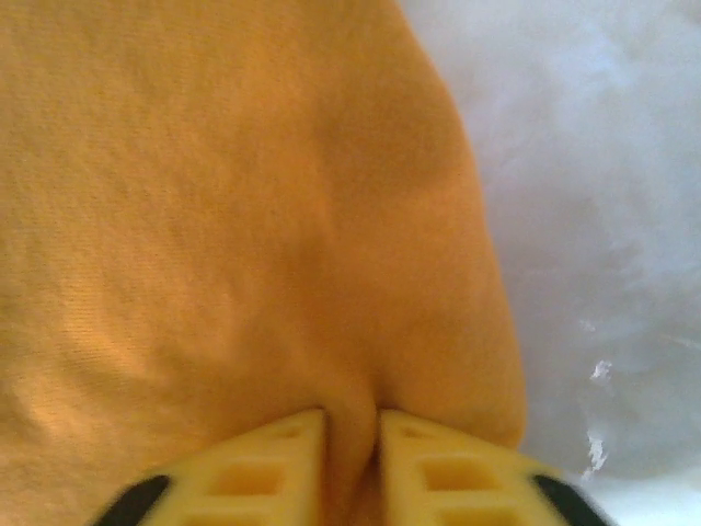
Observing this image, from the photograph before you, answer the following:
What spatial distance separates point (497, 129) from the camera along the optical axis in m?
0.082

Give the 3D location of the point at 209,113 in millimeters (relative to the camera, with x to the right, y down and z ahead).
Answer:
(-27, -30, 83)

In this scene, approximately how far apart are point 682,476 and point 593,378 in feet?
0.093

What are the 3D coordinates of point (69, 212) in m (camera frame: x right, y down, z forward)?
(-0.057, -0.011, 0.087)

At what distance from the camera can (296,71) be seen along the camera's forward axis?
0.264ft

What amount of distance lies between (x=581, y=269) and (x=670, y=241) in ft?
0.056

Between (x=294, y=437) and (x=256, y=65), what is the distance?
6.9 centimetres

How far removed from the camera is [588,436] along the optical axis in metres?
0.090

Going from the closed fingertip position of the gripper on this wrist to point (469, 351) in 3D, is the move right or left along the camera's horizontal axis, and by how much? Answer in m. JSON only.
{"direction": "right", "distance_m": 0.022}

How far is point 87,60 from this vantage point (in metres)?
0.084

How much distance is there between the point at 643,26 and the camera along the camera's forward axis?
76mm

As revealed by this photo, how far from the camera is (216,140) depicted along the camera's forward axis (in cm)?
8.3

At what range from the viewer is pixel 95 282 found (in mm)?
87

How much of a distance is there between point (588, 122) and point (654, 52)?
0.051 feet

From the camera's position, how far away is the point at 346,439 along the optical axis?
8.5 centimetres

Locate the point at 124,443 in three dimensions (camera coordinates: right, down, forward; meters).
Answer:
(-0.049, 0.038, 0.092)

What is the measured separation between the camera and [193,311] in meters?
0.087

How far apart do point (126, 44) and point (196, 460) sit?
7.8cm

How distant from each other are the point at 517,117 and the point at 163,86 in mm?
68

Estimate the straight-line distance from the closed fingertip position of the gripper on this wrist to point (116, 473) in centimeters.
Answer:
5.3

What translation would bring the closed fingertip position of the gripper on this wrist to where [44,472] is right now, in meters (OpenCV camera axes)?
(-0.068, 0.010, 0.001)
